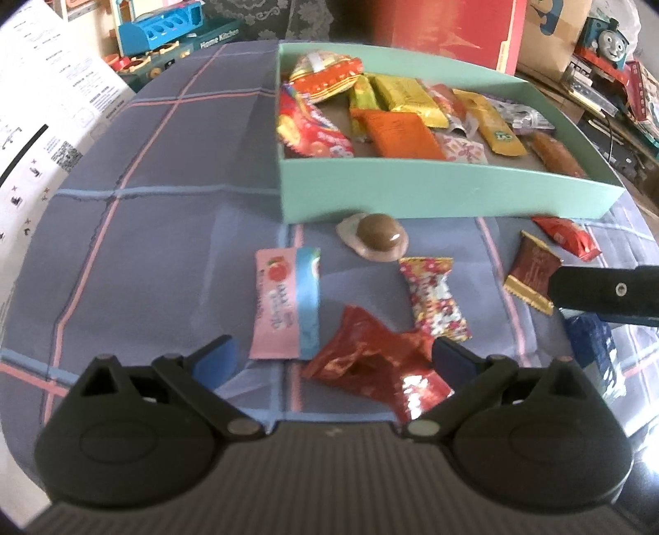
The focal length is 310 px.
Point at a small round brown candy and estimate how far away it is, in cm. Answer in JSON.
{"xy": [378, 231], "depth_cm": 20.4}
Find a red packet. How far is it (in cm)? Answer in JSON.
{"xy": [566, 233], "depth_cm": 22.0}
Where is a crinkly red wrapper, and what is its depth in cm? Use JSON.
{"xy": [367, 355], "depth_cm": 14.1}
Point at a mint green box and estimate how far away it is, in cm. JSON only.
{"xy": [319, 188], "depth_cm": 19.0}
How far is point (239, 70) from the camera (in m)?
0.359
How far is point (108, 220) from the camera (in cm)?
20.3
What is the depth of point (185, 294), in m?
0.178
